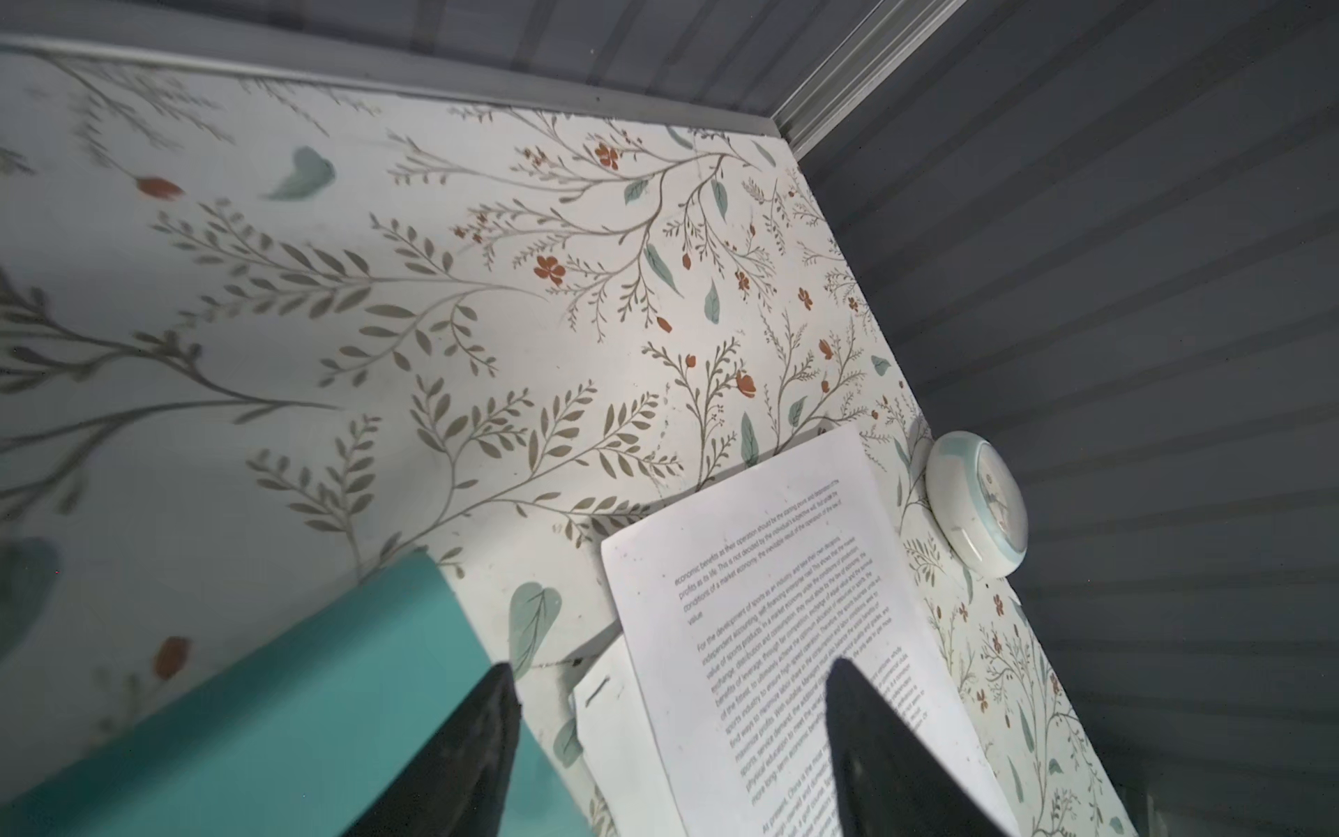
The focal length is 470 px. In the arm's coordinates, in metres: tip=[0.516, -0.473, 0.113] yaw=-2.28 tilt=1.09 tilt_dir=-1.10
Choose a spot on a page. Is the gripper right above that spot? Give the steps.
Page: pixel (760, 582)
Where the gripper would land: (513, 691)
Error right in the picture ≈ 0.120 m
Error up in the picture ≈ 0.044 m
Picture right, in the arm's axes = (cos(yaw), sin(yaw)) = (cos(-2.28), sin(-2.28)) = (-0.651, -0.759)
Picture up, in the arm's axes = (-sin(yaw), cos(yaw)) = (0.759, -0.651)
Move = error right * picture right + error up * picture up = 0.120 * (-0.651, -0.759) + 0.044 * (0.759, -0.651) = (-0.045, -0.120) m
Goal = tip + move = (0.516, -0.473) + (-0.045, -0.120) = (0.471, -0.593) m
Length of the move = sqrt((-0.045)^2 + (-0.120)^2) = 0.128 m
Lined up (within 0.02 m)? 0.128 >= 0.02, so no
